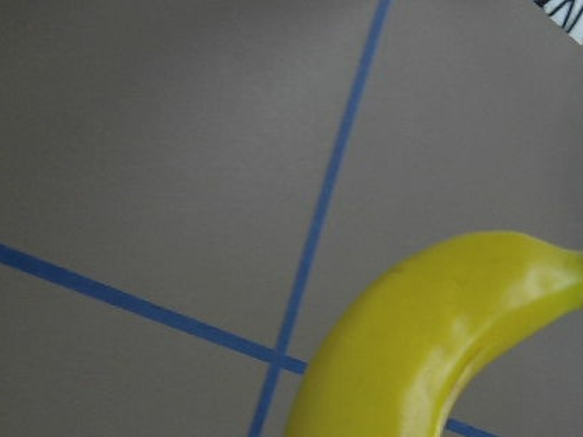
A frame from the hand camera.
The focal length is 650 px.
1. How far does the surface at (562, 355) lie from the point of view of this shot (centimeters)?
about 58.1 cm
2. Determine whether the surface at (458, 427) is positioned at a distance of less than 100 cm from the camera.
yes
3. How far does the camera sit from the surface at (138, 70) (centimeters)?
about 41.1 cm
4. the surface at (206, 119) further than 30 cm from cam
yes
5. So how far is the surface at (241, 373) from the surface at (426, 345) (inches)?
about 11.0 in
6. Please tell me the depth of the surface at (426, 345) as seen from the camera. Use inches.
about 6.5 in
